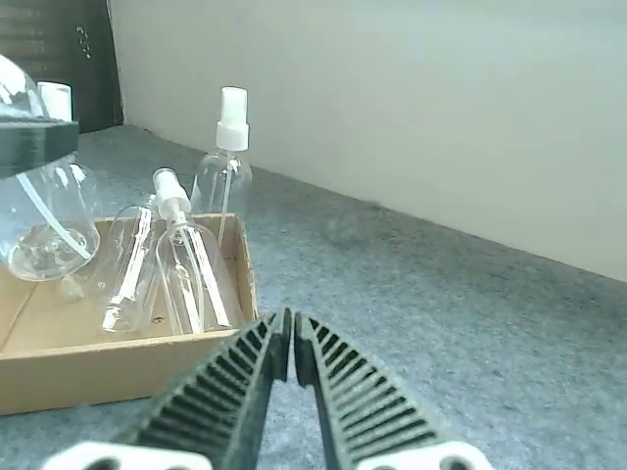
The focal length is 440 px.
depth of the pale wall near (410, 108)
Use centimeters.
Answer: 44.1
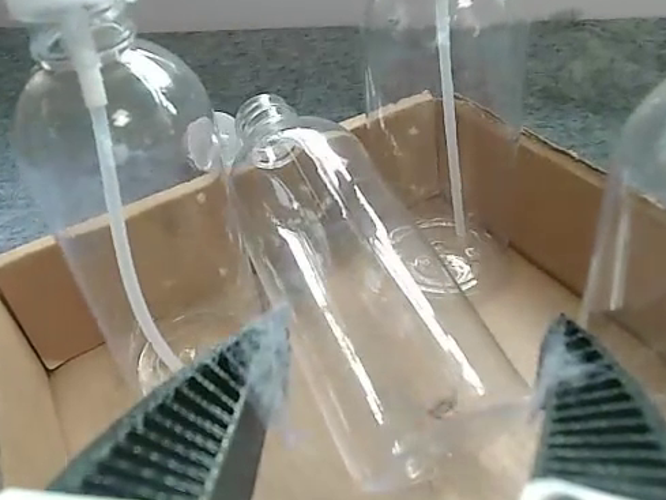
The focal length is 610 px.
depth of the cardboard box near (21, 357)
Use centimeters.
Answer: 16.9
